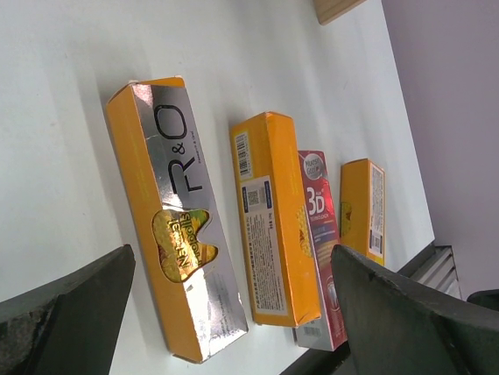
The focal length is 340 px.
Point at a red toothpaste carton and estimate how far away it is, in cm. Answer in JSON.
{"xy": [324, 333], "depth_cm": 32.7}
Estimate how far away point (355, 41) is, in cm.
56.5
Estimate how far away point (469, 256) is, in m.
0.735
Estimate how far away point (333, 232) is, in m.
0.360
